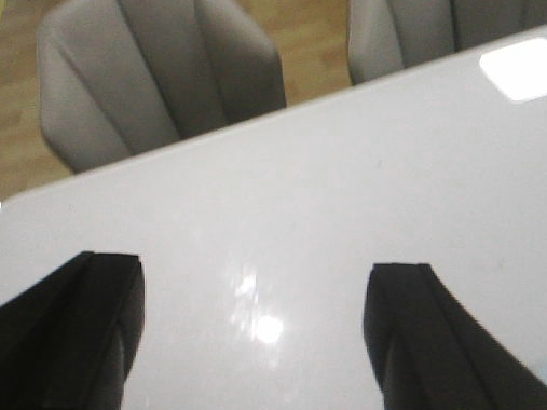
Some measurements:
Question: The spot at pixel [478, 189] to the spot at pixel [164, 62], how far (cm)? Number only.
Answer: 66.3

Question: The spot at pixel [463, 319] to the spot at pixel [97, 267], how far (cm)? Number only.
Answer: 7.1

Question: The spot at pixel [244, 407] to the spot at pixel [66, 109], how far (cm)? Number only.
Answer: 65.7

